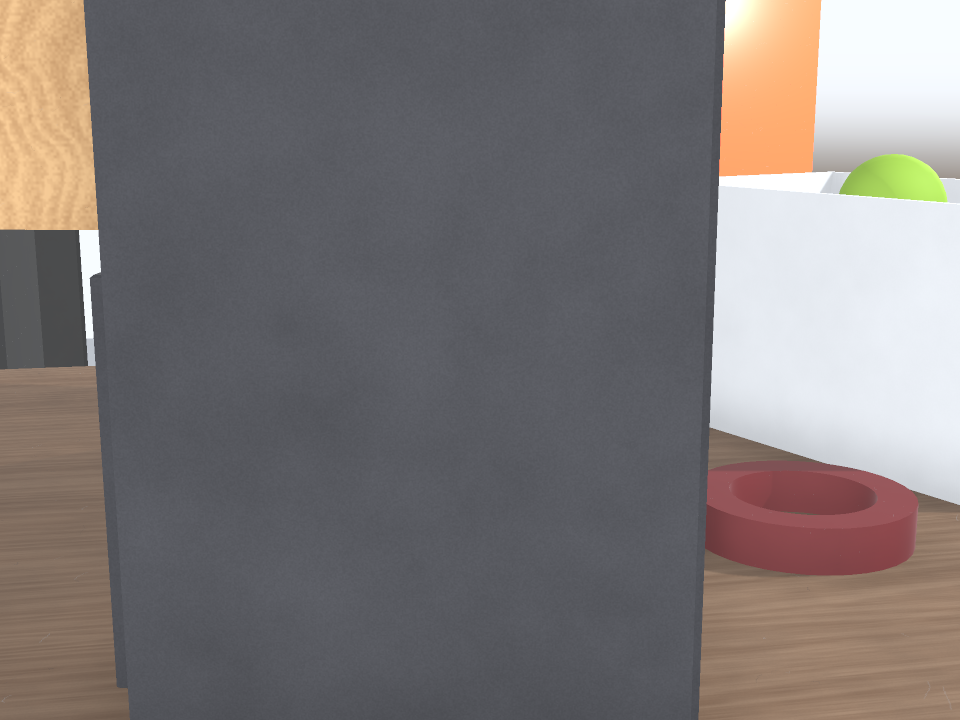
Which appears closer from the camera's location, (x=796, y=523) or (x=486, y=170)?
(x=486, y=170)

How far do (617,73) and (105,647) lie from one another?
1.061ft

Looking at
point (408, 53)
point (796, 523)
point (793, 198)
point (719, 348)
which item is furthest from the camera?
point (719, 348)

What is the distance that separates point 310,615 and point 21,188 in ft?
0.577

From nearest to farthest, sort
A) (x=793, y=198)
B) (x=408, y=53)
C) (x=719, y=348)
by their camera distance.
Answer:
1. (x=408, y=53)
2. (x=793, y=198)
3. (x=719, y=348)

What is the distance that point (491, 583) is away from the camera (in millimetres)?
416

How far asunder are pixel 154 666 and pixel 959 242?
49.0 centimetres

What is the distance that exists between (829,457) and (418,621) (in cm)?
43.8

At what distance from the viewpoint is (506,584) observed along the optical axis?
41.6 cm

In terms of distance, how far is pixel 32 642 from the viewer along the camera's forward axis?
1.727 ft

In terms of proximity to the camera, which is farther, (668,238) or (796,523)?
(796,523)

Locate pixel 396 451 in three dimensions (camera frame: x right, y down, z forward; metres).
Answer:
(-0.028, 0.030, 0.408)

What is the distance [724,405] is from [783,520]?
0.258 meters

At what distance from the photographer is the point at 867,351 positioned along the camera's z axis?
74.8 centimetres

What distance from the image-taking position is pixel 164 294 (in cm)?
40.2

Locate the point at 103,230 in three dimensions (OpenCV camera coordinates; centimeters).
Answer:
(-12.2, -4.2, 39.9)

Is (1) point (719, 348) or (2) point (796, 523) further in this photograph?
(1) point (719, 348)

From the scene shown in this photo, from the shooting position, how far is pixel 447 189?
390 millimetres

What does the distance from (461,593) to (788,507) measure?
0.329m

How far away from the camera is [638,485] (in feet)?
1.332

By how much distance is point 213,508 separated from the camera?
0.416 metres

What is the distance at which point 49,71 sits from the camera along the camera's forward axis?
41.1cm

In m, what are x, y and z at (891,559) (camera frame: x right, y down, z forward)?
(0.203, 0.099, 0.609)
